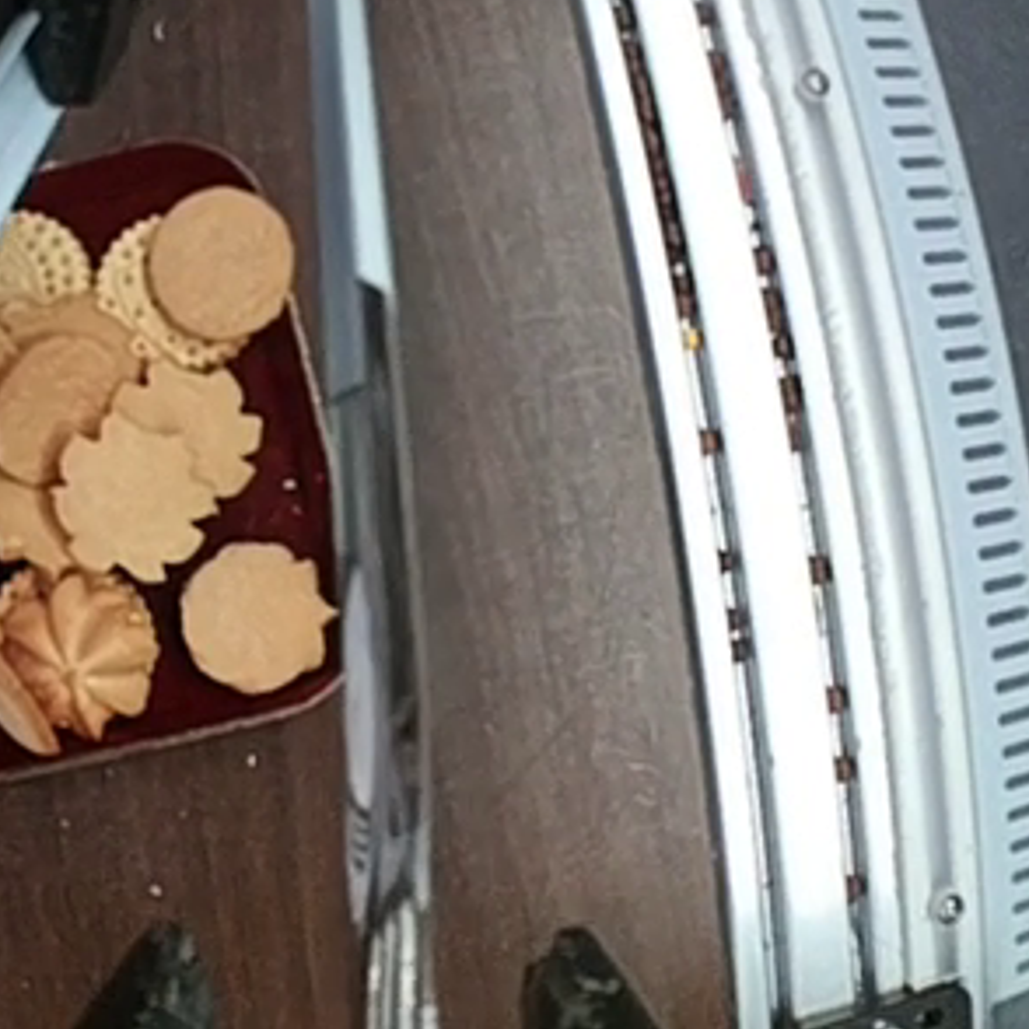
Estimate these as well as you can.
To grasp the tan cookie at column 250, row 614, the gripper must open about 4 cm.
The Euclidean distance from the red tray at column 110, row 194 to the tan cookie at column 250, row 614 measures 13 cm.
